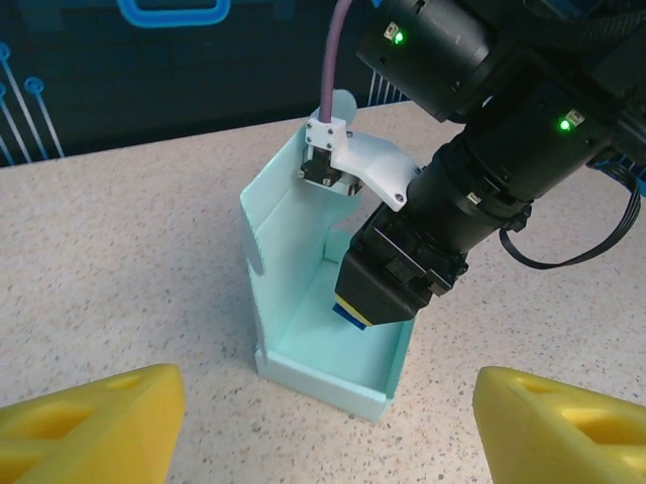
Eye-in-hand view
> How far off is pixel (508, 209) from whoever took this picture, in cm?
The camera is 21.0 centimetres from pixel (508, 209).
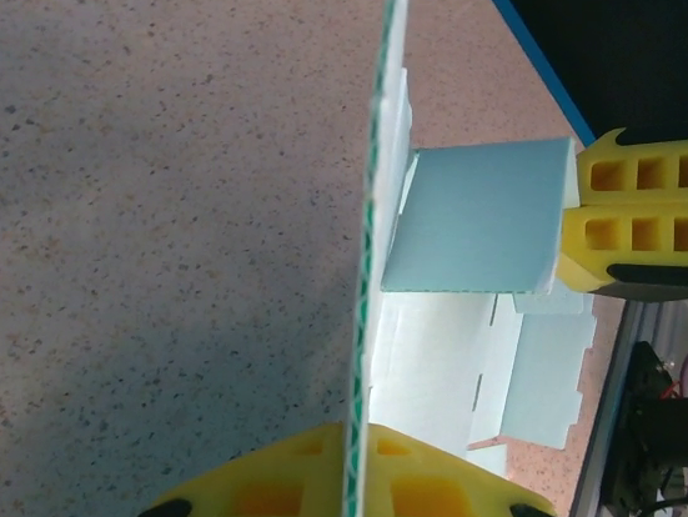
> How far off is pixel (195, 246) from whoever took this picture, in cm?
The camera is 25.9 centimetres from pixel (195, 246).
